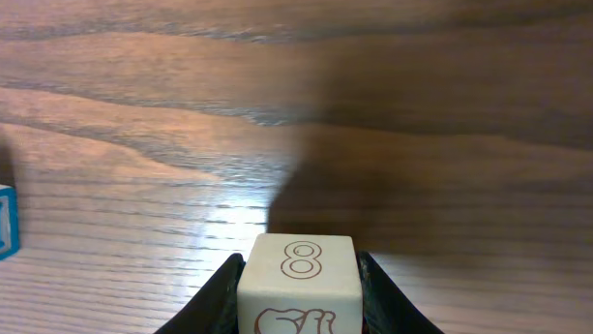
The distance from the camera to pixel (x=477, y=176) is 9.6 cm.
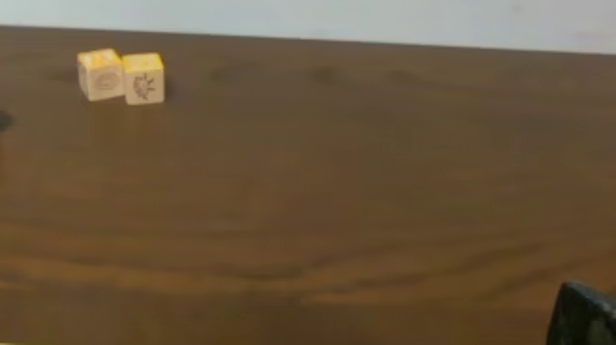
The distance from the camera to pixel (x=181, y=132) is 45.1 cm.
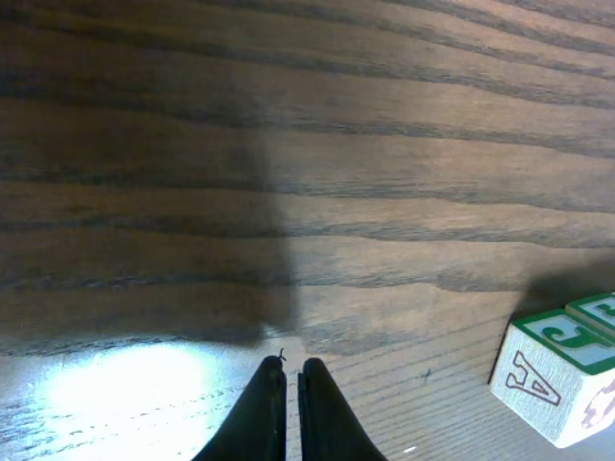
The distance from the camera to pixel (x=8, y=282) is 7.1 cm.
